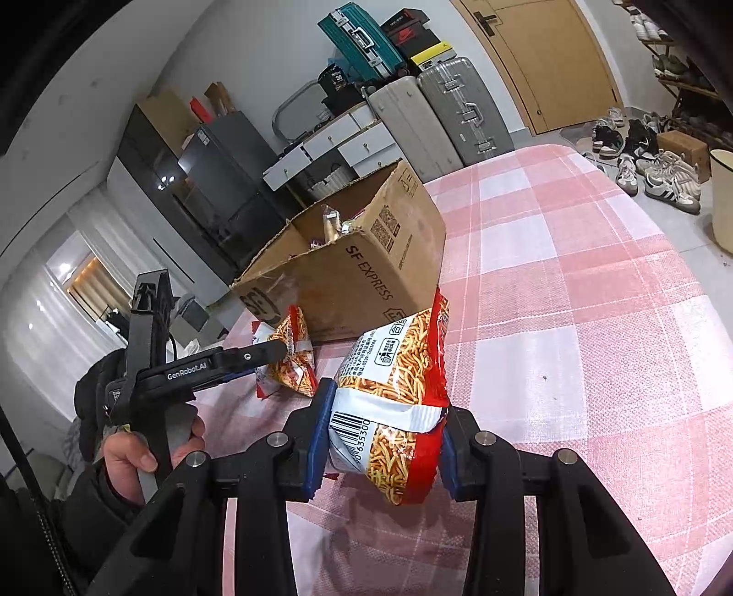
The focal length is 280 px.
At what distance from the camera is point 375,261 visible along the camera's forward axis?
0.214 m

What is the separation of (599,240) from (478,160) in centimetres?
188.4

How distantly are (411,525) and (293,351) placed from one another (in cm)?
20.6

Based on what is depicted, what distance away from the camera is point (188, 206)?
2.376 meters

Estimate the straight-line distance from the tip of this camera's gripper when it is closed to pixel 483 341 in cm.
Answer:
11.7

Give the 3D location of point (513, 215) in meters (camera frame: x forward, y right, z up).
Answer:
(0.304, 0.167, 0.125)

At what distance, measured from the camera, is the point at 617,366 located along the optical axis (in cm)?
12.9

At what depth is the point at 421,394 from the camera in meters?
0.097

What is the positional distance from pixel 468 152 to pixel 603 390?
2.023 meters

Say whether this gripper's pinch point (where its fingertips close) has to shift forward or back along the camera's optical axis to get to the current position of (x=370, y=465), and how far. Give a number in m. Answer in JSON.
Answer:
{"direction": "back", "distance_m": 0.040}

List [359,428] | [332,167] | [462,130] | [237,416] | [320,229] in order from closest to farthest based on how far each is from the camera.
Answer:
[359,428] → [237,416] → [320,229] → [462,130] → [332,167]

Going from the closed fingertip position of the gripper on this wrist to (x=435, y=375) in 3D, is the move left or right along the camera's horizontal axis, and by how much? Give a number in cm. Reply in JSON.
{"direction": "right", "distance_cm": 2.0}

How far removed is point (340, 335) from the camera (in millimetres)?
308

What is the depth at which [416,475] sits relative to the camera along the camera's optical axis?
85 mm

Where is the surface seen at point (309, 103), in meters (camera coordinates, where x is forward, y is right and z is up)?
(1.869, -0.605, 1.848)

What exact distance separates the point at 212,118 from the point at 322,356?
288.0cm

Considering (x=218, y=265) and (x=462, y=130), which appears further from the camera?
(x=218, y=265)

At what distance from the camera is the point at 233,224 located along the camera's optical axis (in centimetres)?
243.3

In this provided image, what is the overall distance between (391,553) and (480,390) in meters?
0.128

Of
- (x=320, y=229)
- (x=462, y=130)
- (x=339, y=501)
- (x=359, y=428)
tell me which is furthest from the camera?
(x=462, y=130)

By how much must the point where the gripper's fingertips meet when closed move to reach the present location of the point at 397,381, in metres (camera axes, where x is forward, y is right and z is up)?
(-0.028, 0.006, 0.013)

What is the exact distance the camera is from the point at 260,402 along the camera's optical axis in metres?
0.326

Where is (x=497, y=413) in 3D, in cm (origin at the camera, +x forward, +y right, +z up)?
(16.5, 7.7, -6.3)

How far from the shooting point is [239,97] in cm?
186.9

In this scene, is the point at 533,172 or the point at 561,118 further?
the point at 561,118

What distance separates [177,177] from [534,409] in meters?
3.279

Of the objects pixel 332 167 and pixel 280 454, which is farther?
pixel 332 167
